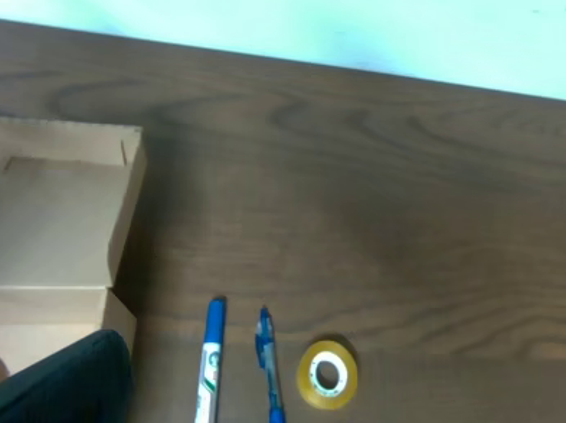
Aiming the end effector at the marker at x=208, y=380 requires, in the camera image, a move down.
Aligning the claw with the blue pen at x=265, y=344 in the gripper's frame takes 8 cm left and 23 cm down.
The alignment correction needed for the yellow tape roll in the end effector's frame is 3 cm left and 25 cm down.
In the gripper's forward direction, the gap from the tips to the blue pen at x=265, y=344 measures 26 cm.
